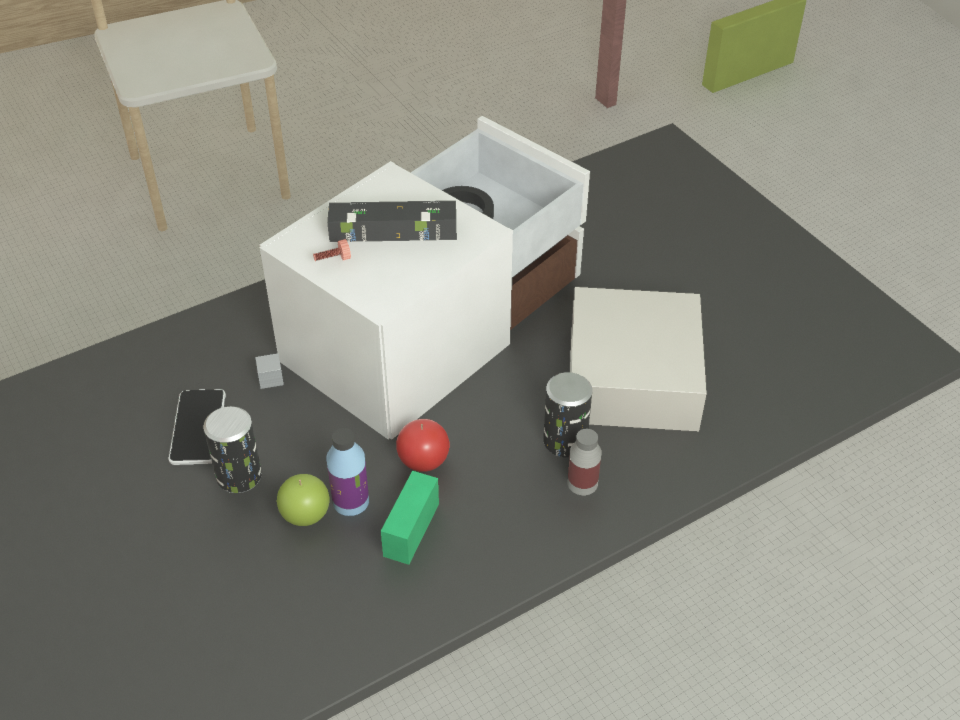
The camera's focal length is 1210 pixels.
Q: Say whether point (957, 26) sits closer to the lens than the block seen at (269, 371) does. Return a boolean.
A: false
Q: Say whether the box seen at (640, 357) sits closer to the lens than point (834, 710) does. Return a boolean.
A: true
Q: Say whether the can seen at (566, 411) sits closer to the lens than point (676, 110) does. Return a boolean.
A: true
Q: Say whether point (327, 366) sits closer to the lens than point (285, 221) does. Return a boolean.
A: true
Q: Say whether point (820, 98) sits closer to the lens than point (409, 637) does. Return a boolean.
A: false
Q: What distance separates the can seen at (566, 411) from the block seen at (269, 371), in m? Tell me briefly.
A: ~0.48 metres
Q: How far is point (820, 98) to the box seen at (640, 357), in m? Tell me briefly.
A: 2.57 metres or so.
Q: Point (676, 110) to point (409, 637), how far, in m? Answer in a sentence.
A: It comes to 2.80 metres.
